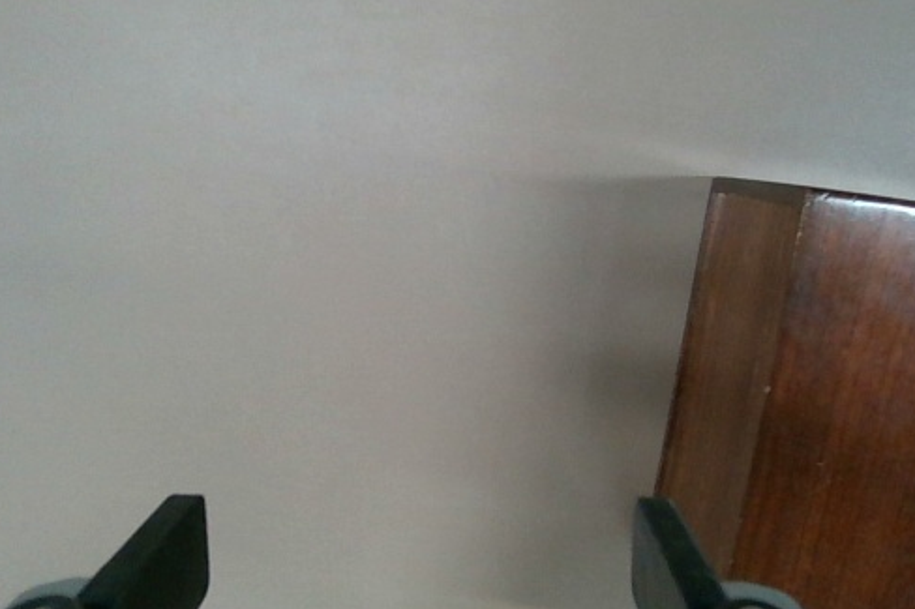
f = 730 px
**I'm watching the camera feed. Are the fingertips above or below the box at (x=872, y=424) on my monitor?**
Below

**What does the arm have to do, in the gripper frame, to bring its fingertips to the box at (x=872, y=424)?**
Right 23.5 cm, down 4.9 cm and forward 23.2 cm

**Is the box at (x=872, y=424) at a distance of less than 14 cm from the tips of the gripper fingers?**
No

